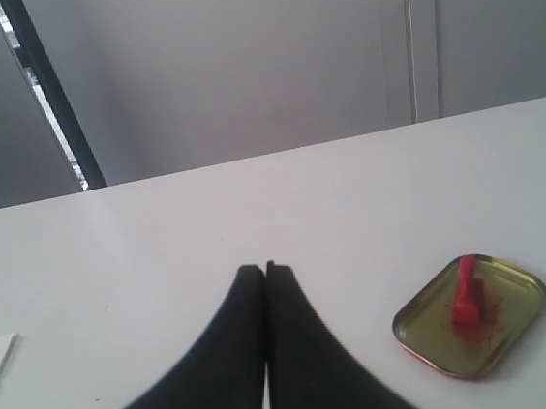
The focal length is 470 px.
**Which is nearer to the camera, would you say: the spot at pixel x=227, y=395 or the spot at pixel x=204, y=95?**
The spot at pixel x=227, y=395.

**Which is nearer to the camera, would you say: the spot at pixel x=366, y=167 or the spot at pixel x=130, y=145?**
The spot at pixel x=366, y=167.

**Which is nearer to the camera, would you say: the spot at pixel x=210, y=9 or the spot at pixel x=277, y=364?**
The spot at pixel x=277, y=364.

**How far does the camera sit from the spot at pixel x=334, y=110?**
104 cm.

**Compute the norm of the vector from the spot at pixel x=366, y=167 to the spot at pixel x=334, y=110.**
40 cm.

